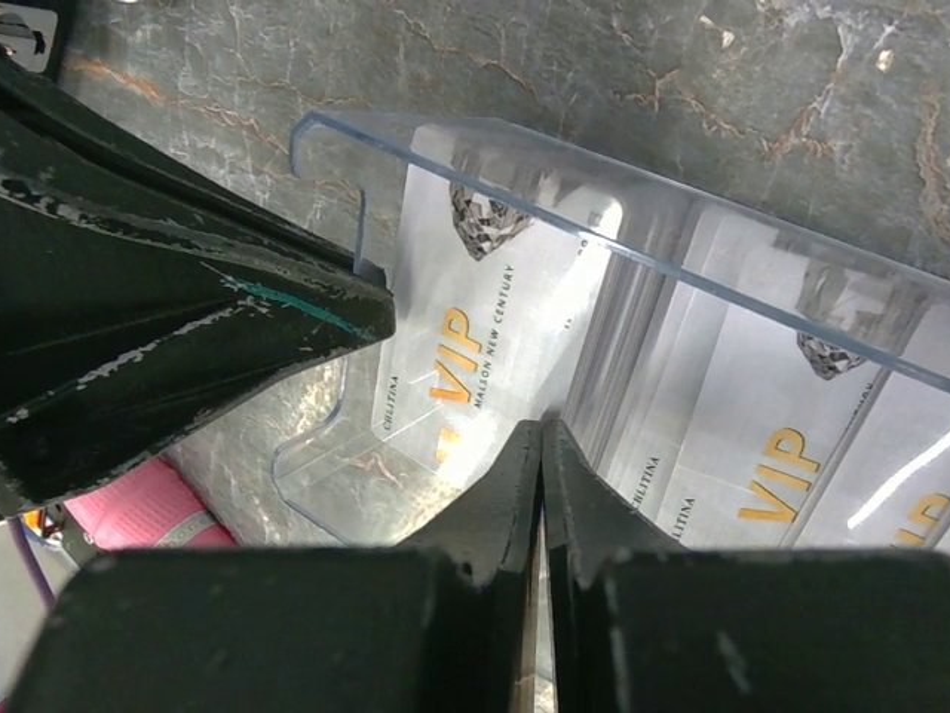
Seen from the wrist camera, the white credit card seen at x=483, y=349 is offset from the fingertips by 15 millimeters to the left.
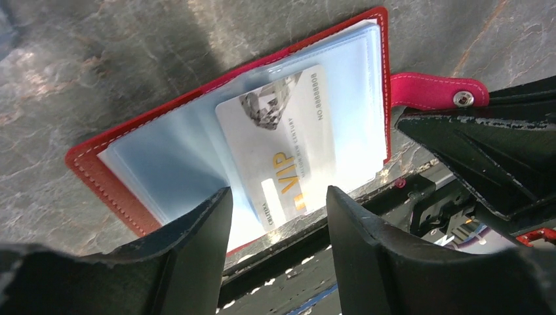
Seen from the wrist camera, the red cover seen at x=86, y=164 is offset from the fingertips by 79 millimeters to the left.
